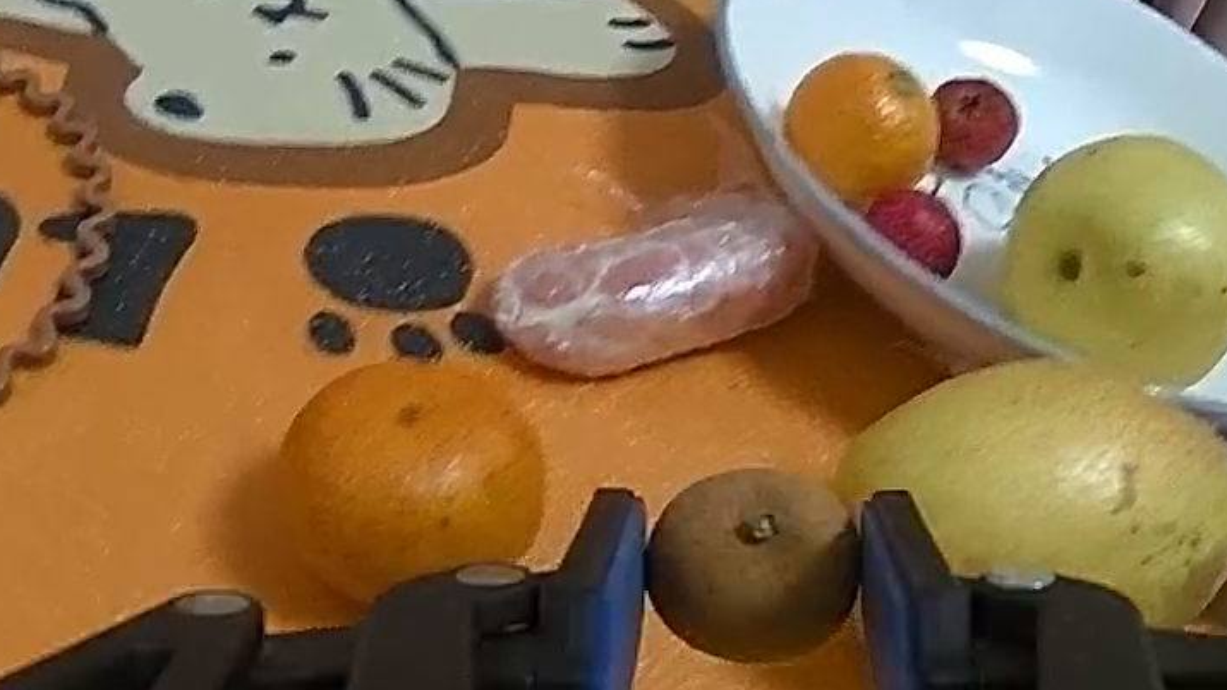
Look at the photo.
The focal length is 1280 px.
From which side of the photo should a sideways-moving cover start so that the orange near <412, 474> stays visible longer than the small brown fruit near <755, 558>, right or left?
right

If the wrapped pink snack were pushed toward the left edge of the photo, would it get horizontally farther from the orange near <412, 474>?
no

